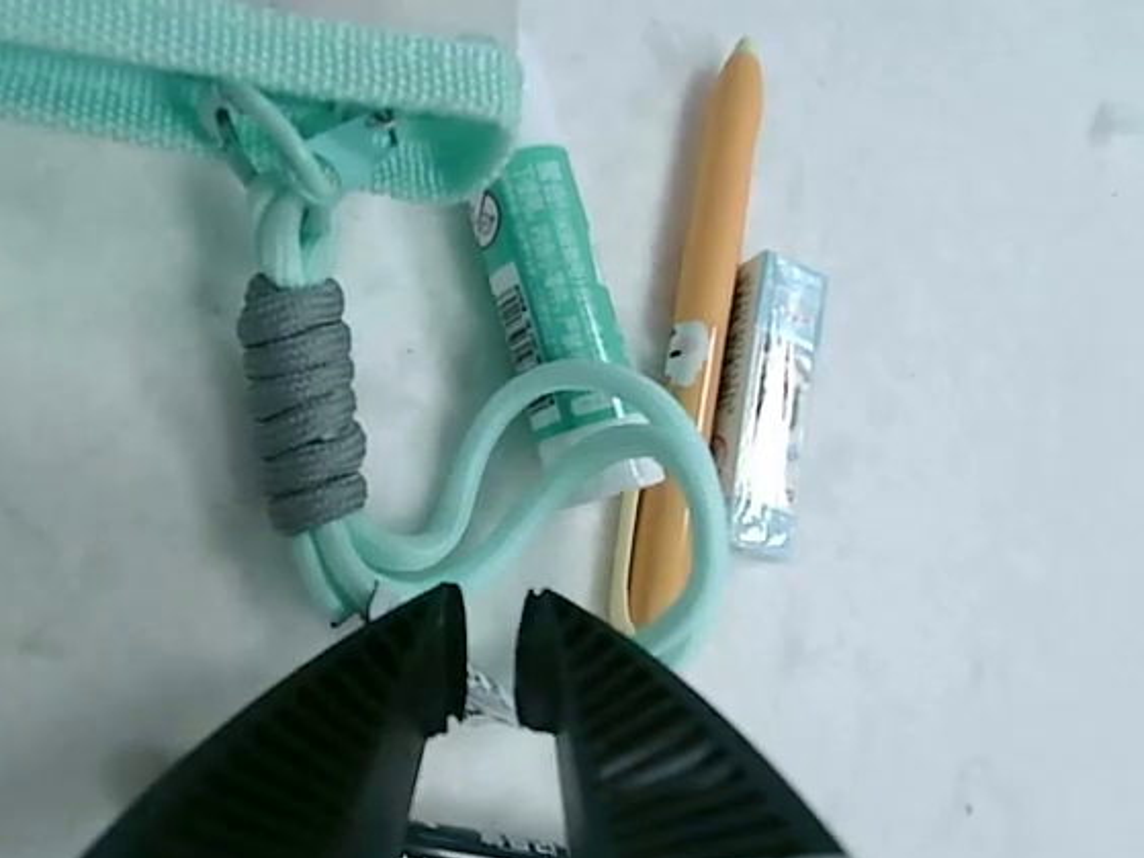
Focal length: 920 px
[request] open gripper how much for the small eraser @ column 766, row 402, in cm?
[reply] 1.6
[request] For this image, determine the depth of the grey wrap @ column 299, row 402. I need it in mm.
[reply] 127
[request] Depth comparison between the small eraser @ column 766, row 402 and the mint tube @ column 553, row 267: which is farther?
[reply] small eraser
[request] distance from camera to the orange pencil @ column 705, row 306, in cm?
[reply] 17.5
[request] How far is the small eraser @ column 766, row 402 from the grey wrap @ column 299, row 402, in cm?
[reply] 9.0
